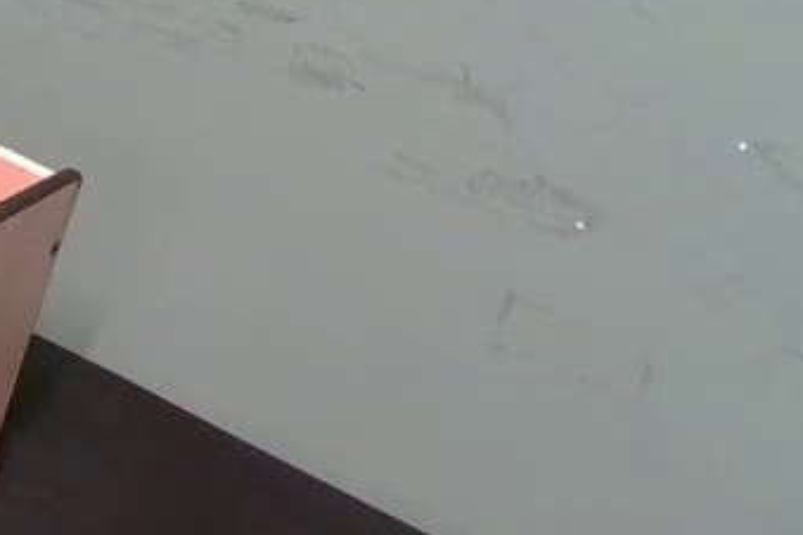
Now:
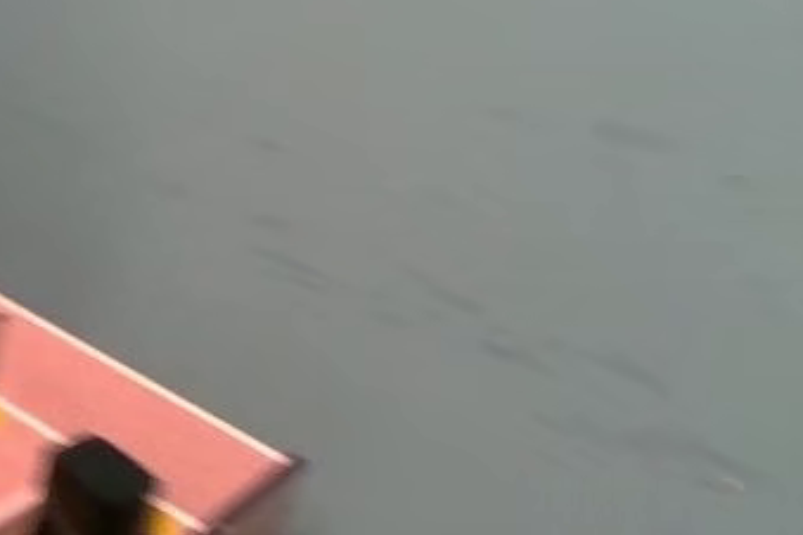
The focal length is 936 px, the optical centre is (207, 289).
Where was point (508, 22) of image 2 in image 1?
out of view
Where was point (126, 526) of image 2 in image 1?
out of view
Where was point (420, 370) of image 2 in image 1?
[219, 107]
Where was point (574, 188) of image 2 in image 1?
out of view
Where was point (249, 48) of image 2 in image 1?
out of view
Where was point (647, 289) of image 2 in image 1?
out of view
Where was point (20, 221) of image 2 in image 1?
out of view
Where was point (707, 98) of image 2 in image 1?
out of view
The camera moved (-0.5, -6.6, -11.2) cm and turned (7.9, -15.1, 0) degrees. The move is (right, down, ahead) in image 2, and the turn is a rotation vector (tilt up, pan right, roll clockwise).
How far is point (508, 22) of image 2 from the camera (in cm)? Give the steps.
Match in image 1: out of view, so can't triangulate
Depth by eye ≈ 43.4 cm
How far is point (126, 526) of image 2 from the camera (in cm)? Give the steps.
Match in image 1: out of view, so can't triangulate
Depth by eye ≈ 32.3 cm
